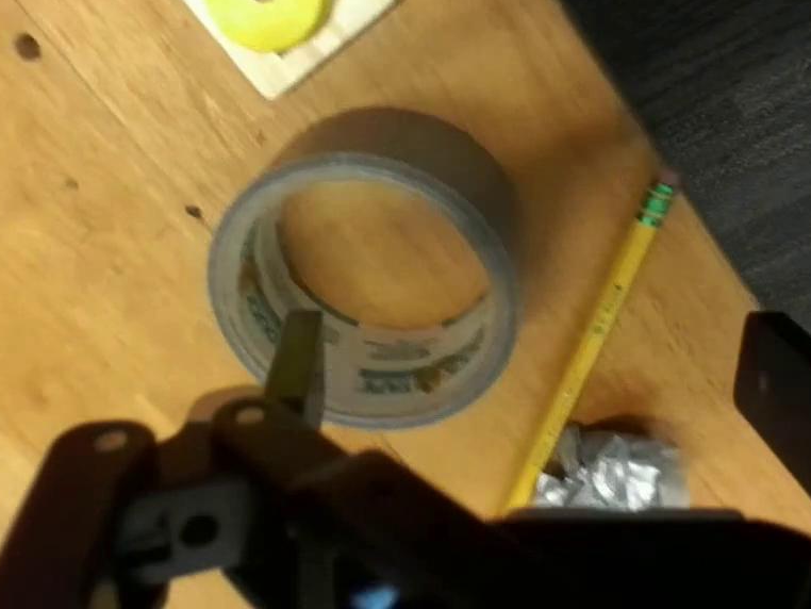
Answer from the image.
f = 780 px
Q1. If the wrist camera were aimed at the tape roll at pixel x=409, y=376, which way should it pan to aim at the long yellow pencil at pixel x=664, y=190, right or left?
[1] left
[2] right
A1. 2

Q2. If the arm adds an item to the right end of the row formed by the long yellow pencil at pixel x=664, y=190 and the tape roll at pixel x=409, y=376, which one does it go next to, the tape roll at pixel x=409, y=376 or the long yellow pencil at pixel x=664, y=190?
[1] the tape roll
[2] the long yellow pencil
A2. 2

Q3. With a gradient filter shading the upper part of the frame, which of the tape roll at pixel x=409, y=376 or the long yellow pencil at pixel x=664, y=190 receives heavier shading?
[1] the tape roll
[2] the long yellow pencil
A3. 2

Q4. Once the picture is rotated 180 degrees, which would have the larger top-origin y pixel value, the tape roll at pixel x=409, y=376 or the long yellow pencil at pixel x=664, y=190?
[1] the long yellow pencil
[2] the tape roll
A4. 1

